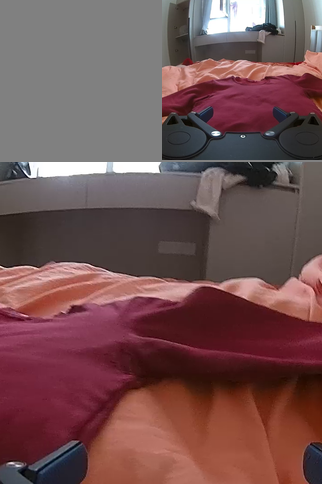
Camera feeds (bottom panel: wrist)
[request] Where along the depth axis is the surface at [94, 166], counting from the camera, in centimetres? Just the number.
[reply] 231.7
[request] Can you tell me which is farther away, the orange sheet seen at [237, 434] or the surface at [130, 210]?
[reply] surface at [130, 210]
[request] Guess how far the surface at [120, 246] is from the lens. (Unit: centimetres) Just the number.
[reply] 232.6
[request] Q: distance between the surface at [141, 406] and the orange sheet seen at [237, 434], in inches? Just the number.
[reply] 2.9
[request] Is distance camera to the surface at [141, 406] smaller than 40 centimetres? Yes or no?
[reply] Yes.
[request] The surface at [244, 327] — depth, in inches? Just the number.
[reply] 13.5
